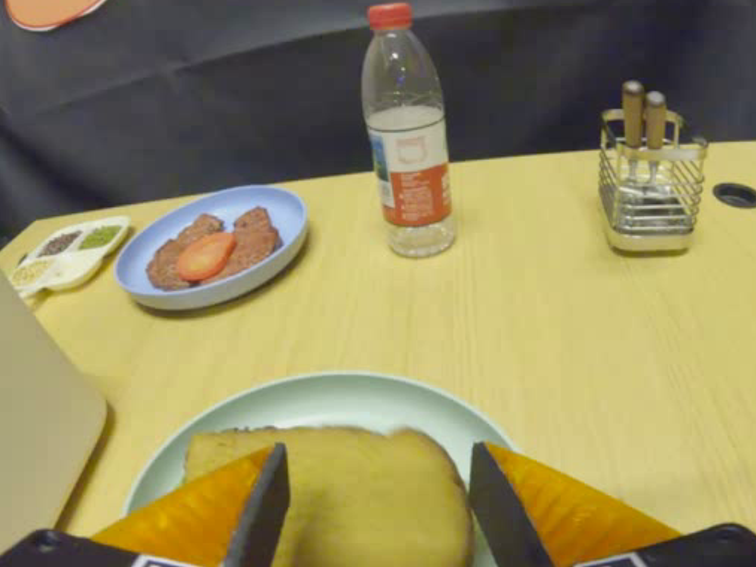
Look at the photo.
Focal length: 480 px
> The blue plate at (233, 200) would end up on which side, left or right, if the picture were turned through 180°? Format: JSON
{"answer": "right"}
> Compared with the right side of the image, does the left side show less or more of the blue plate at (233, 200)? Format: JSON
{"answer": "more"}
